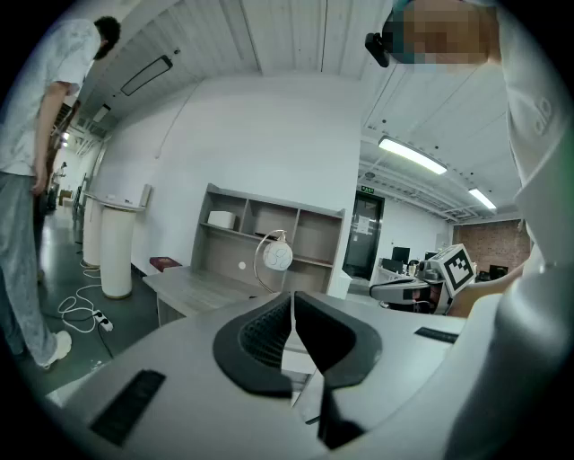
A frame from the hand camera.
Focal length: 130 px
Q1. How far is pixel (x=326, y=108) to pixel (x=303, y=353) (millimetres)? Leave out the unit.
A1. 1671

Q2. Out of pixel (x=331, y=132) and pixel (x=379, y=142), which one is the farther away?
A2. pixel (x=379, y=142)

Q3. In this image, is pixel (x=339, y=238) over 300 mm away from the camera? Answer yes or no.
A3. yes

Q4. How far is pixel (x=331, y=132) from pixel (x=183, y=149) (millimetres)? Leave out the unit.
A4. 1395

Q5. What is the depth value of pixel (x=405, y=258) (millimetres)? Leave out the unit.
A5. 2299

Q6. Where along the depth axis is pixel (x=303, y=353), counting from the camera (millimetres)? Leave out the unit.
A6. 404

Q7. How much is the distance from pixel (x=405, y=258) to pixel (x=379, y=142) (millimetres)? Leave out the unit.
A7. 2357

